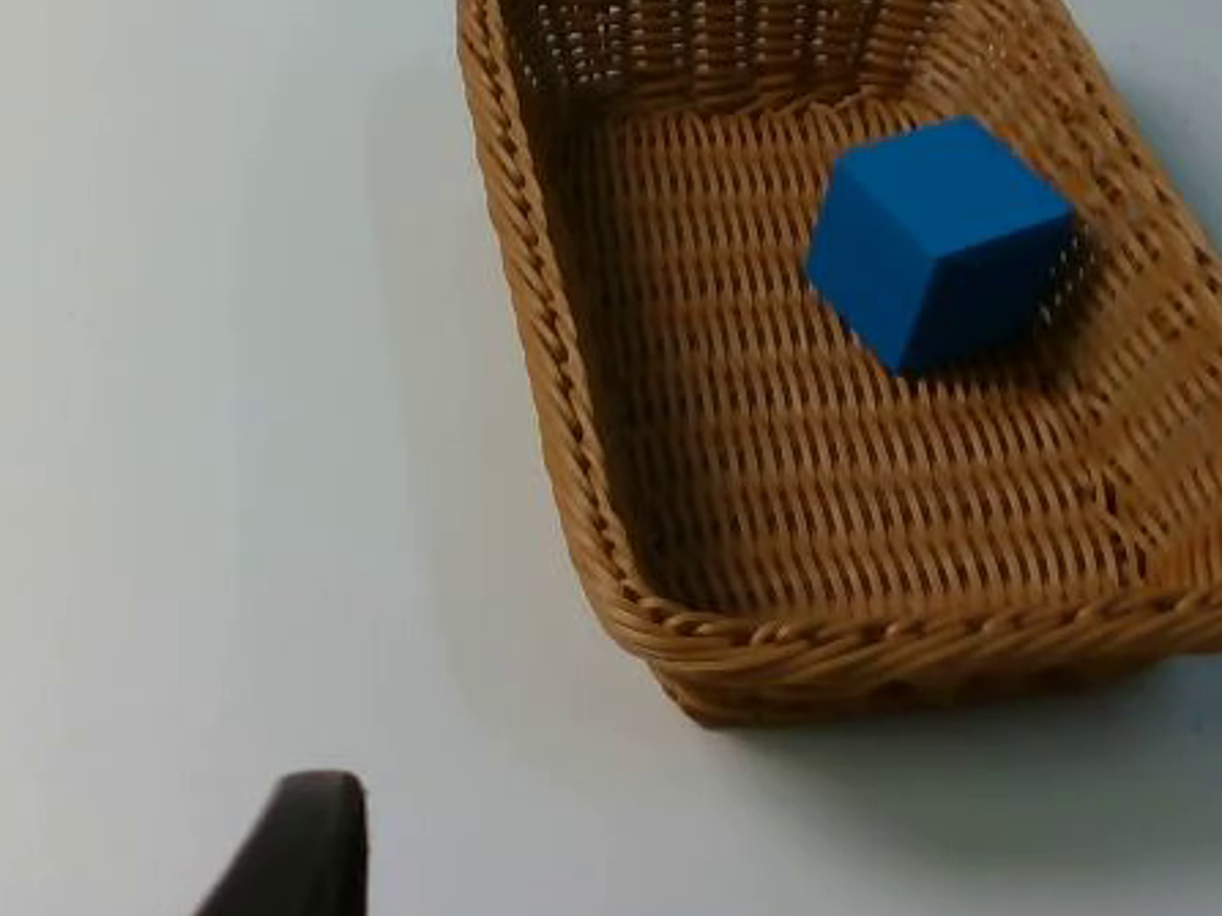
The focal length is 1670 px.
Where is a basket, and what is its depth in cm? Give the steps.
Pixel: (523, 272)
Edge pixels: (529, 364), (1197, 232)
Span in the image = sqrt((1197 - 529)**2 + (364 - 232)**2) = 681 px
True span ~ 19.8 cm
Distance = focal length * true span / span in the image = 1670 * 19.8 / 681 = 48.6 cm
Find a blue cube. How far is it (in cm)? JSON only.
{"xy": [939, 241], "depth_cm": 48.5}
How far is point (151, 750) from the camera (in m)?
0.441
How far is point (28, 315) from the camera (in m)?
0.542
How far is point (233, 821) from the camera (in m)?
0.429
